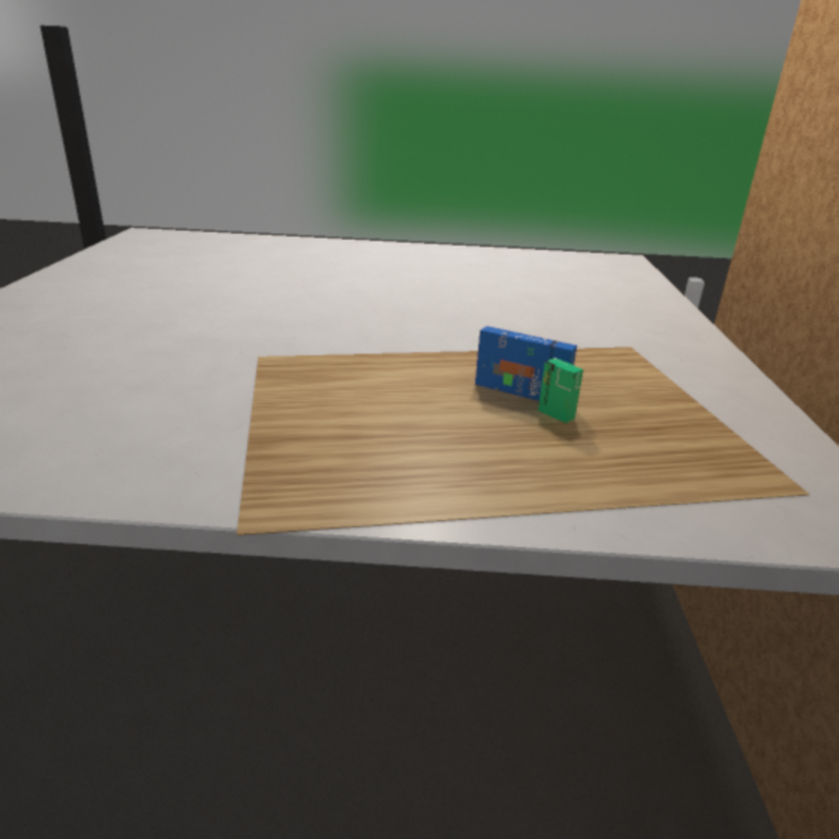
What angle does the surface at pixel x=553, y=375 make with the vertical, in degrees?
1
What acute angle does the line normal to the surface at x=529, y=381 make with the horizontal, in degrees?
0
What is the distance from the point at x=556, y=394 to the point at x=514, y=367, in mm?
72
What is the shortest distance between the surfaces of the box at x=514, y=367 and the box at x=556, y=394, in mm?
9
